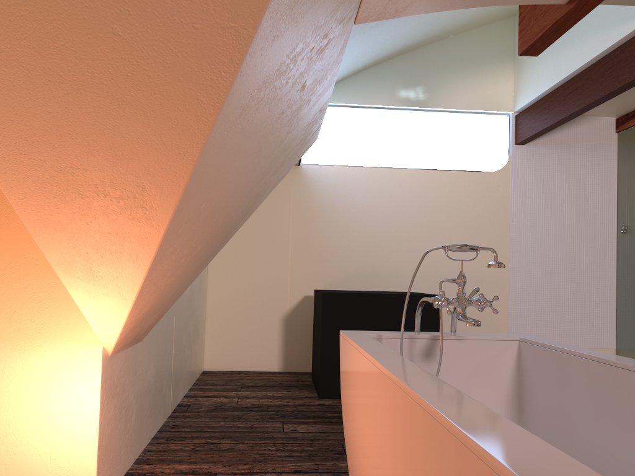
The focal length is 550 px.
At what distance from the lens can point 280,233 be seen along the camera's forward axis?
16.6 feet

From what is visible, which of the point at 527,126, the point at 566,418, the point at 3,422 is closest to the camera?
the point at 566,418

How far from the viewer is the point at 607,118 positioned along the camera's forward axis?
5.39 m

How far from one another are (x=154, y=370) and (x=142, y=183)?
6.30 feet

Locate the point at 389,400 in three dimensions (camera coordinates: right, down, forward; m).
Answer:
(0.17, 0.33, 1.31)

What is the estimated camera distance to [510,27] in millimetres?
5404

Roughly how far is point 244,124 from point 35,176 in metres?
0.46

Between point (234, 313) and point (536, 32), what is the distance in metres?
3.39

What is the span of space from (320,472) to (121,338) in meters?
1.11

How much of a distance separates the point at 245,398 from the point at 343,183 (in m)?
2.24

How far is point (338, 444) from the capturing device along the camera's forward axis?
114 inches

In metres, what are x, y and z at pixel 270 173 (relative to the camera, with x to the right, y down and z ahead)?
(-0.19, -0.34, 2.15)

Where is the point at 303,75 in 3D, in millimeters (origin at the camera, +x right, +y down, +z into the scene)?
(-36, -473, 1408)

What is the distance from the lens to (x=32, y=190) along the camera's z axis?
1.22m

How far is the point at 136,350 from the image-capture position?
250 cm

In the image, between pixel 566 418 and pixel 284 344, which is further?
pixel 284 344

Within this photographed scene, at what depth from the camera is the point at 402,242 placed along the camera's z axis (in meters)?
5.16

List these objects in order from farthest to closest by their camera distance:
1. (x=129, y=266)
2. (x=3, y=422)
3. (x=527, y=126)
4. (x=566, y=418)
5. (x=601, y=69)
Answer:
(x=527, y=126)
(x=601, y=69)
(x=3, y=422)
(x=566, y=418)
(x=129, y=266)

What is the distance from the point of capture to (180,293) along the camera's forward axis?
2.52 m

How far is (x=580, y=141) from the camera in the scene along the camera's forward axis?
5.35 meters

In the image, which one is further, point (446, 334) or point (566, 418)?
point (446, 334)

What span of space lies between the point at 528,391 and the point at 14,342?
1.91m
